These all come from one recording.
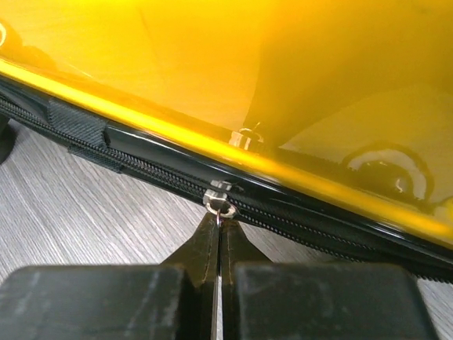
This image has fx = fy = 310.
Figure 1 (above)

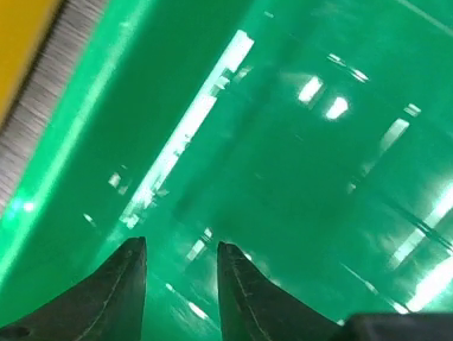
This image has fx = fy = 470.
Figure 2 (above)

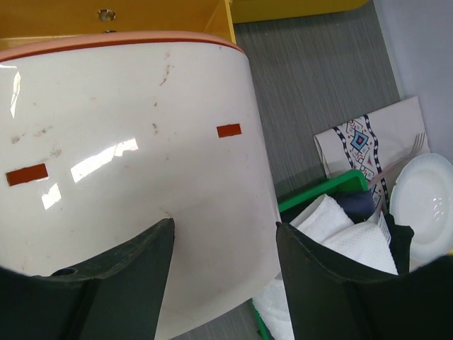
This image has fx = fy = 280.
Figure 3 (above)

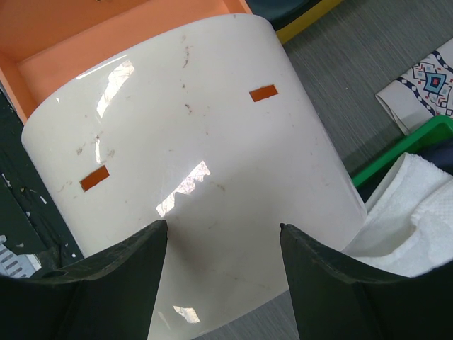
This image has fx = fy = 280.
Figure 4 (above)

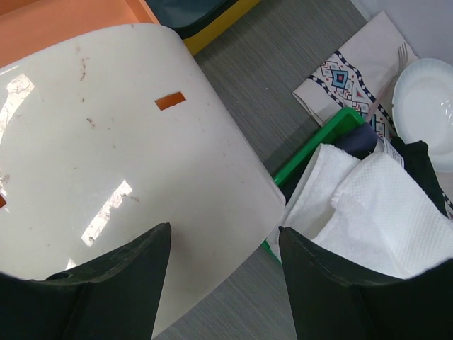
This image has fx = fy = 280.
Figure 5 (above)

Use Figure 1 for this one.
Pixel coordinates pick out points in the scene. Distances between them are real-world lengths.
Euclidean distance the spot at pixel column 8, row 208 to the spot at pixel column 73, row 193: 2.4 inches.
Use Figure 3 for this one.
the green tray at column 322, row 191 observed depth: 14.9 inches.
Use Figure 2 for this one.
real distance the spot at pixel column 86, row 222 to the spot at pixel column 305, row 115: 3.4 inches.
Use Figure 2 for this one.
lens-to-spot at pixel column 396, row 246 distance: 6.4 inches.
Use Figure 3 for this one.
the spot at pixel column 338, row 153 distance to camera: 17.3 inches.
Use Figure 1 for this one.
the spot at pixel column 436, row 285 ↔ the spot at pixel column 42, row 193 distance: 12.1 inches.
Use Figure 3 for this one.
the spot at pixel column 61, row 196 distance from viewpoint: 5.8 inches.
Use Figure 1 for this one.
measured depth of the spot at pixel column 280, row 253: 8.6 inches.
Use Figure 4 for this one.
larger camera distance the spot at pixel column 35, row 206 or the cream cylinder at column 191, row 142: The spot at pixel column 35, row 206.
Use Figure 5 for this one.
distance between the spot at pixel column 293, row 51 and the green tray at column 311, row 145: 6.5 inches.
